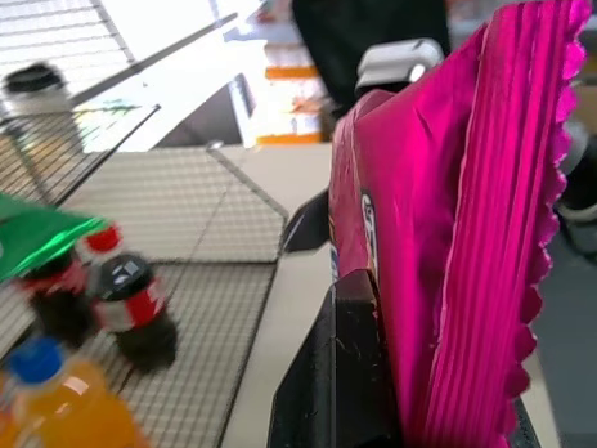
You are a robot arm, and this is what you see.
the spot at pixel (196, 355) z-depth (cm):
49.9
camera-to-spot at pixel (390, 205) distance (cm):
7.0
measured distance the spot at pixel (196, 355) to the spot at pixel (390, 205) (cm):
46.2
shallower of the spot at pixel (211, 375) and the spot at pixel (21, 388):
spot at pixel (21, 388)
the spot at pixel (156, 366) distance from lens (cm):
48.1
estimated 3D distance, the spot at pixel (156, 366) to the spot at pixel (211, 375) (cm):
5.3
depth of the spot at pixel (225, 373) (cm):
47.6
